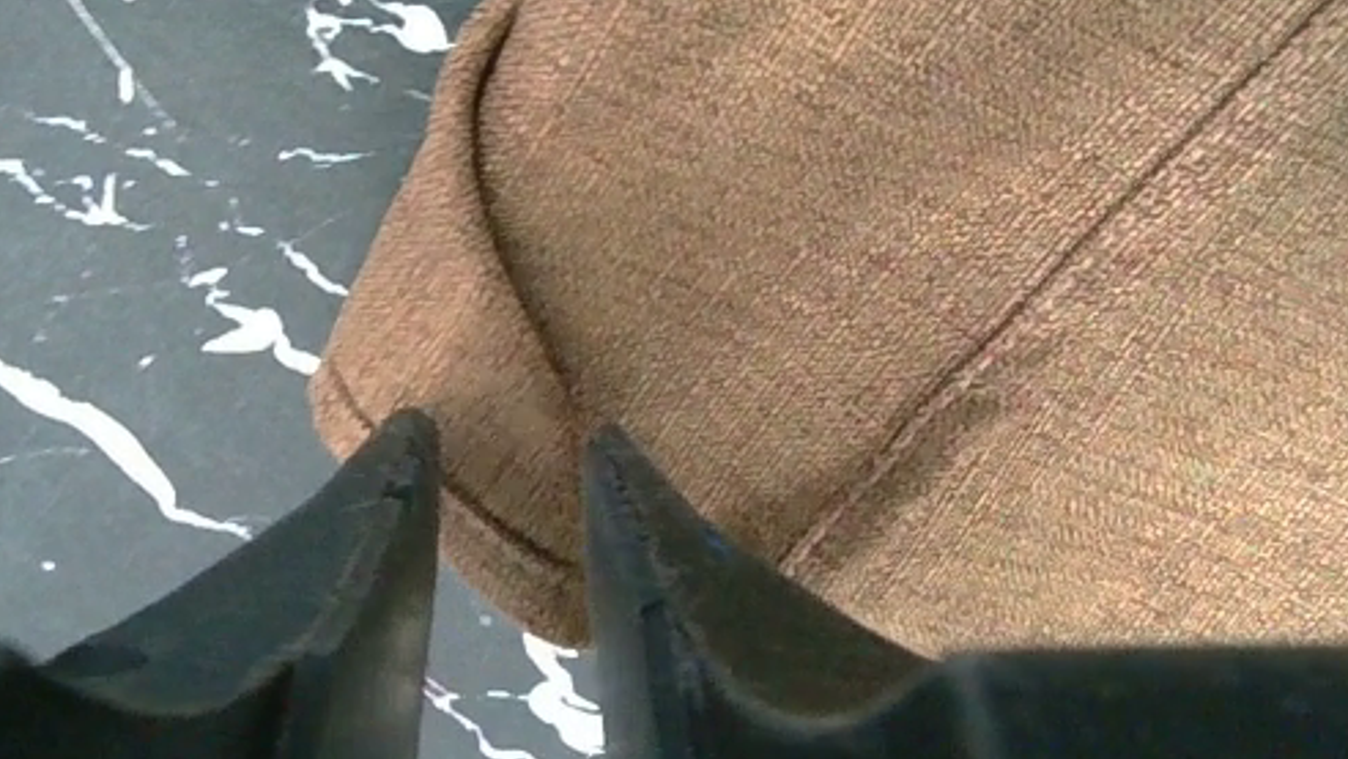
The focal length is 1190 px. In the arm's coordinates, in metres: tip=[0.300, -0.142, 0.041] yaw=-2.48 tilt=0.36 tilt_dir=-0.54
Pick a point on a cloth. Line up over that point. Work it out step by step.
Cloth: at (1042, 89)
Where the gripper would land: (514, 394)
Offset right in the image ≈ 0.058 m
Offset up in the image ≈ 0.044 m
Image right, in the arm's axes = (cos(yaw), sin(yaw)) = (cos(-2.48), sin(-2.48)) = (-0.789, -0.614)
Image up, in the arm's axes = (-sin(yaw), cos(yaw)) = (0.614, -0.789)
Move = offset right * image right + offset up * image up = 0.058 * (-0.789, -0.614) + 0.044 * (0.614, -0.789) = (-0.019, -0.070) m
Goal = tip + move = (0.300, -0.142) + (-0.019, -0.070) = (0.281, -0.212) m
Distance to move = sqrt((-0.019)^2 + (-0.070)^2) = 0.073 m
Lined up already (within 0.02 m)? 0.073 >= 0.02, so no
